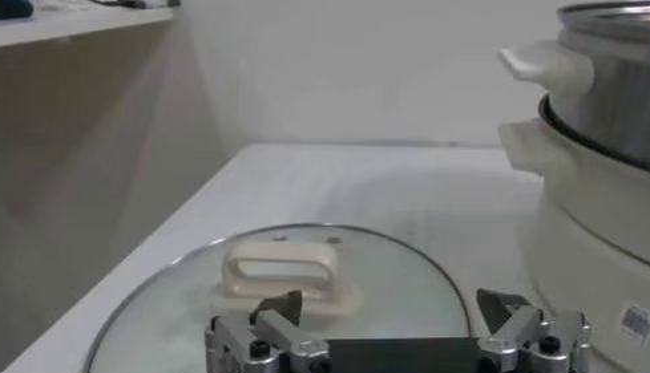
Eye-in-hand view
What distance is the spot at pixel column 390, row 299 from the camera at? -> ~35.2 cm
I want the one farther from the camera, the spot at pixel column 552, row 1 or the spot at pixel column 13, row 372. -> The spot at pixel column 552, row 1
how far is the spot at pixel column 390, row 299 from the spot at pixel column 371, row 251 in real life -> ~6.5 cm
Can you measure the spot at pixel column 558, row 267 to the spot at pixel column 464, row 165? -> ~31.0 cm
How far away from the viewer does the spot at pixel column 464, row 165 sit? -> ~59.6 cm
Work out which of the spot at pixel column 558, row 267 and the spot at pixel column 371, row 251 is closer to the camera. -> The spot at pixel column 558, row 267
